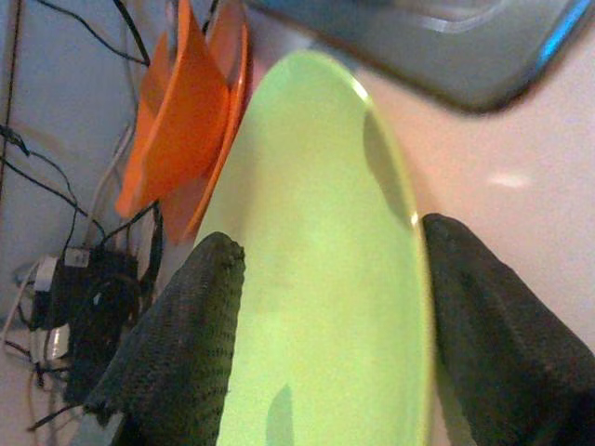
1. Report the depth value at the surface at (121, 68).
47.0 centimetres
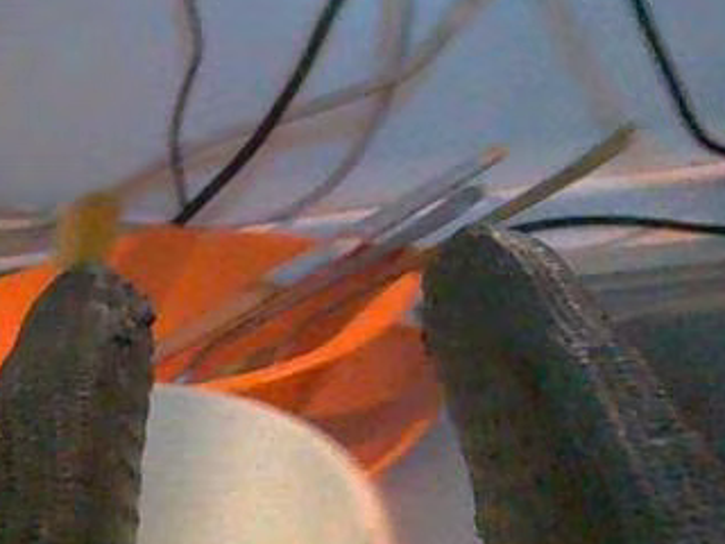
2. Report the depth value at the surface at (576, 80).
50.8 centimetres
